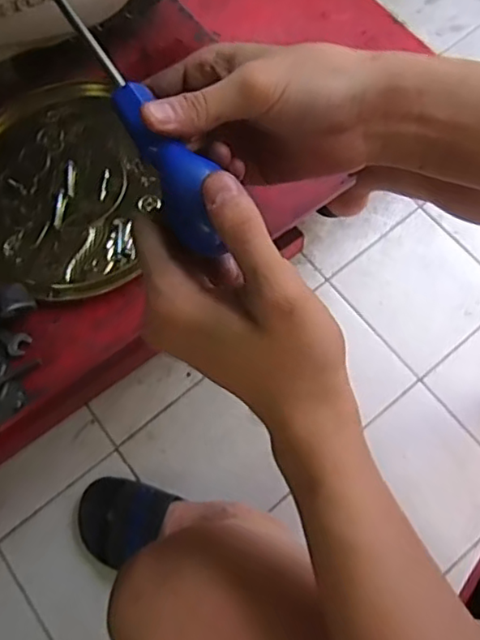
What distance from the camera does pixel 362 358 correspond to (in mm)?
903

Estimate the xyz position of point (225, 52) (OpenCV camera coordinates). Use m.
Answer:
(-0.008, -0.136, 0.299)

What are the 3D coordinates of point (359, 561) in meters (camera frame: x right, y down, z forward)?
(0.050, 0.100, 0.268)

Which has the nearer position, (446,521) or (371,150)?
(371,150)

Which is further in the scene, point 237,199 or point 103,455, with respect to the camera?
point 103,455

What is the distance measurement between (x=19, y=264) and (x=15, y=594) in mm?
475

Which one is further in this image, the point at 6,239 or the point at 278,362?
the point at 6,239

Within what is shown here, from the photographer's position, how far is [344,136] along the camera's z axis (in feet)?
0.980

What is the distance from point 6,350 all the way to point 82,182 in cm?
19.4

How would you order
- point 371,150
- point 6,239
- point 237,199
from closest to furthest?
point 237,199
point 371,150
point 6,239

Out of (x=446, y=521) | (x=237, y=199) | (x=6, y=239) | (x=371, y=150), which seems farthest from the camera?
(x=446, y=521)

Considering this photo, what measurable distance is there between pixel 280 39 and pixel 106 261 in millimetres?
589

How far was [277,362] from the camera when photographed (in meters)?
0.266

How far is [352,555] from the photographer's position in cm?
26.7

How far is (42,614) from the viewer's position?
2.733 feet

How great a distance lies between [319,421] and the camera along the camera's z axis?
273mm

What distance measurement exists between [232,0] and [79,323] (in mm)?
670

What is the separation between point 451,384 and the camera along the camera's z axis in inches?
35.02

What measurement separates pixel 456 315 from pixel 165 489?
1.620ft

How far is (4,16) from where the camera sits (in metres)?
0.400

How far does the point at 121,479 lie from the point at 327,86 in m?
0.701

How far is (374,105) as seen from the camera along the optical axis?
0.935 feet

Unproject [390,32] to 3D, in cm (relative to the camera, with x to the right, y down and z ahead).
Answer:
(27.0, -51.5, 105.0)
